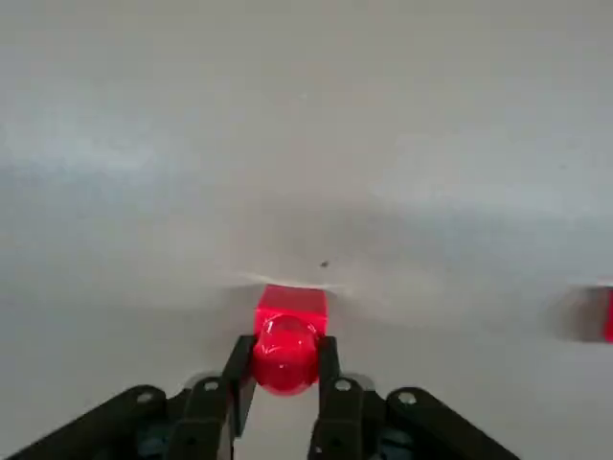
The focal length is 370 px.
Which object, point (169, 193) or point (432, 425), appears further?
point (169, 193)

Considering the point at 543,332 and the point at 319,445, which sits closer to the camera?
the point at 319,445

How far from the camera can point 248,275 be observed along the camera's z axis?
19.3cm

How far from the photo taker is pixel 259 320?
15.3 centimetres

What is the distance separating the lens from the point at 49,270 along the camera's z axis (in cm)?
18.8

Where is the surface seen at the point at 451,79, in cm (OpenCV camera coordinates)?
(7.4, -8.1, 19.1)

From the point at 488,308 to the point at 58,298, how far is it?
0.744ft

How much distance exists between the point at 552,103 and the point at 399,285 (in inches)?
4.92

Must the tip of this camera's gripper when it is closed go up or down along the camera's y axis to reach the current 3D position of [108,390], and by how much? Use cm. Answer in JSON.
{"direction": "down", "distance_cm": 3.2}

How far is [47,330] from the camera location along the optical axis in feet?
0.626

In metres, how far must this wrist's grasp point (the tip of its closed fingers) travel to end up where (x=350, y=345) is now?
0.054

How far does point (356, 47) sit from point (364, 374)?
171 millimetres

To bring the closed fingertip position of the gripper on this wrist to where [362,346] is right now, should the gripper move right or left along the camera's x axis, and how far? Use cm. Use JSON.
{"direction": "right", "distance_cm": 3.7}

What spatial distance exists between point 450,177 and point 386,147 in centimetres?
3.8

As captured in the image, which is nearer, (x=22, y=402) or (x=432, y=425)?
(x=432, y=425)

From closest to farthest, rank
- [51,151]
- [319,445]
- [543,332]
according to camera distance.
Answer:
[319,445] < [51,151] < [543,332]

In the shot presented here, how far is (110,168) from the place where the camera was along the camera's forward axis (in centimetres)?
18.6

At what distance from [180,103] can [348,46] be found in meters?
0.089

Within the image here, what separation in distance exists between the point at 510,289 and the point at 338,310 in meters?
0.094

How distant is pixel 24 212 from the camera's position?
0.185 metres

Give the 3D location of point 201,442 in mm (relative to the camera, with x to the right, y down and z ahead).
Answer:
(-23, 44, 78)

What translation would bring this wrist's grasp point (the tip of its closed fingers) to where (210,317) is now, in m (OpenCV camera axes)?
(-0.043, -0.008, 0.038)

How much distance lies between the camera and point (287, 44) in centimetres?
18.5

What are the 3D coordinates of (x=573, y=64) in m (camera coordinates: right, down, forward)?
(0.139, -0.090, 0.193)

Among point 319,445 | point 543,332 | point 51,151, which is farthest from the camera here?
point 543,332

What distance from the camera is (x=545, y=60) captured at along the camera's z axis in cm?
19.3

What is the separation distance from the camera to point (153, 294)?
0.630ft
